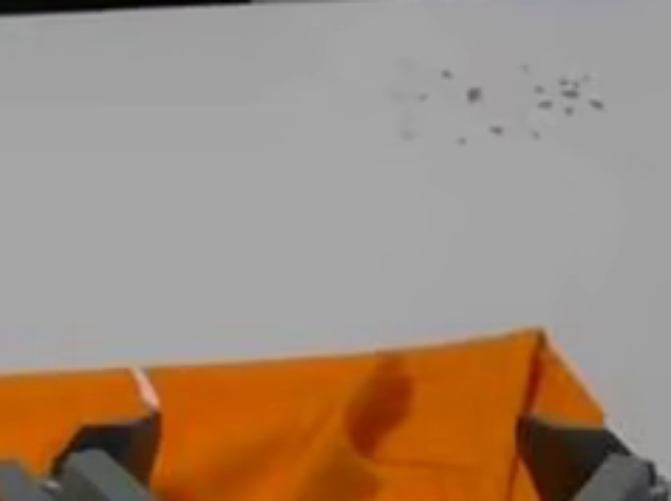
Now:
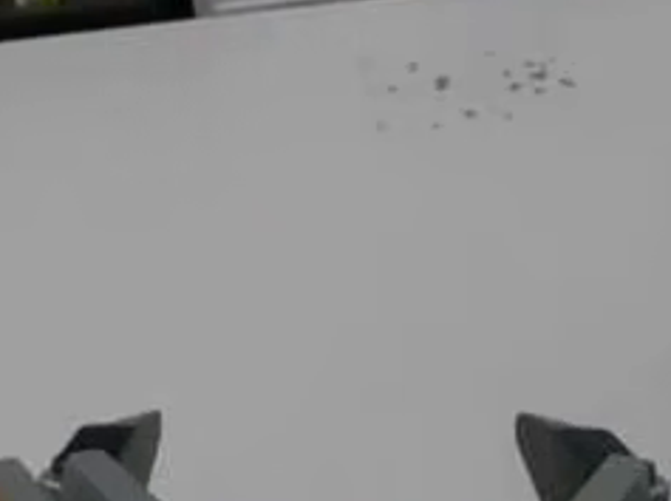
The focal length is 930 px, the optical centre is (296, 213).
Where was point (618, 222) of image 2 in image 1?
[630, 255]
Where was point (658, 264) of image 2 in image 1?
[662, 303]
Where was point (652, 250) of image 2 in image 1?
[659, 288]
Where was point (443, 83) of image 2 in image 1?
[475, 95]
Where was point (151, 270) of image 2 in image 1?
[171, 263]
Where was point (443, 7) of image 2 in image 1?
[486, 11]
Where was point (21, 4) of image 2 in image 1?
out of view
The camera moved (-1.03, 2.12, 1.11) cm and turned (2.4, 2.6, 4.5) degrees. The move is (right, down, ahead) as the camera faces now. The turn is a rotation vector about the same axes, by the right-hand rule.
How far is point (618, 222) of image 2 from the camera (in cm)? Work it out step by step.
Match in image 1: (630, 255)
Lens distortion: small
Corrected for the turn = (630, 255) rotated by (-2.4, -2.6, -4.5) degrees = (588, 269)
Shift in y = 269 − 222 = 47 px
Pixels from centre = 269 − 213 = 56 px
Depth = (focal length × move down − pixels from centre × move ahead) / shift = (930 × 2.12 − 56 × 1.11) / 47 = (1971.6 − 62.16) / 47 = 1909.44 / 47 = 40.6 cm
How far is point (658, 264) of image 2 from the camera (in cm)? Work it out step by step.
Match in image 1: (662, 303)
Lens distortion: small
Corrected for the turn = (662, 303) rotated by (-2.4, -2.6, -4.5) degrees = (623, 314)
Shift in y = 314 − 264 = 50 px
Pixels from centre = 314 − 213 = 101 px
Depth = (focal length × move down − pixels from centre × move ahead) / shift = (930 × 2.12 − 101 × 1.11) / 50 = (1971.6 − 112.11) / 50 = 1859.49 / 50 = 37.2 cm
